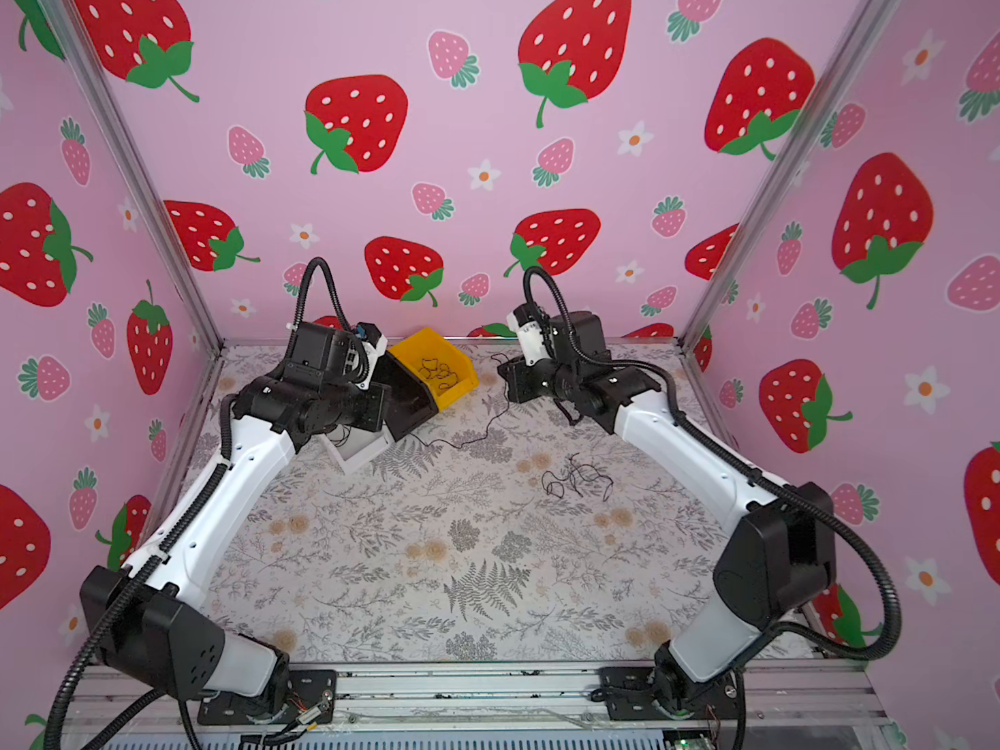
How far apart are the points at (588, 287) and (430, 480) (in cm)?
58.7
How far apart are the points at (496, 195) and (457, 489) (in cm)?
58.7
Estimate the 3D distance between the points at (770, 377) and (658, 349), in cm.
28.2
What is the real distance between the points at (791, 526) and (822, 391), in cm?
48.7
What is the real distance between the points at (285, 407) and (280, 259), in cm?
67.4
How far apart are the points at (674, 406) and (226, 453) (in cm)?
48.5
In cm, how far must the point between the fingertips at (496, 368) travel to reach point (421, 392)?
23.6
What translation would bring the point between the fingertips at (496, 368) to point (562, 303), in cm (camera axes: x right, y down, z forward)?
5.3, -7.4, -22.3
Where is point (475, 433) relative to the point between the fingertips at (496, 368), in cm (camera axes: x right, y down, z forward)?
-1.6, 13.0, 21.0
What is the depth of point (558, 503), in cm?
95.9
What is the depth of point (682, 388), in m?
1.158
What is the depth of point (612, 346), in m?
1.232
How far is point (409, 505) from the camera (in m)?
0.960
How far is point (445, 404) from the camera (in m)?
1.083
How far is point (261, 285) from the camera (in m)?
1.135
